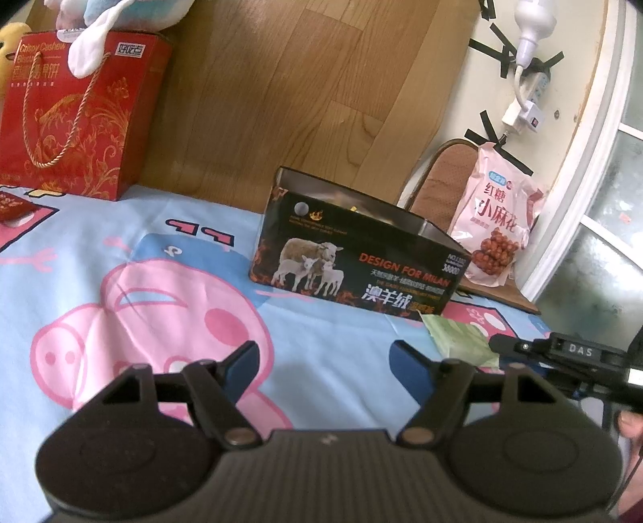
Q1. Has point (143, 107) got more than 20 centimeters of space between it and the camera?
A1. Yep.

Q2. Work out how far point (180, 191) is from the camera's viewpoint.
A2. Approx. 37.4 centimeters.

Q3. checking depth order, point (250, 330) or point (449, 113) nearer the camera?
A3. Point (250, 330).

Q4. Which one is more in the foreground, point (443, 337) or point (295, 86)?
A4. Point (443, 337).

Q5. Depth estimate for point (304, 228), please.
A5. Approx. 22.6 centimeters.

